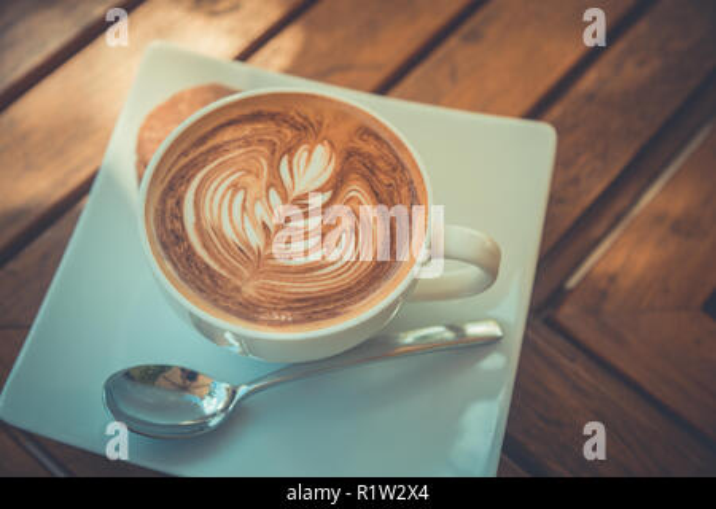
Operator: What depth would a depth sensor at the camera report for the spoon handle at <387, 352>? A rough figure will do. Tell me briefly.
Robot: Around 305 mm.
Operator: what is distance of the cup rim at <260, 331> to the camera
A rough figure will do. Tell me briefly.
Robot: Approximately 268 mm.
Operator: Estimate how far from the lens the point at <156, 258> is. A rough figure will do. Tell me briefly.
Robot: I'd say 270 mm.
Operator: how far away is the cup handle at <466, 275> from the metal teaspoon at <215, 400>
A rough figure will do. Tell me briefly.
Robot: They're about 97 mm apart.
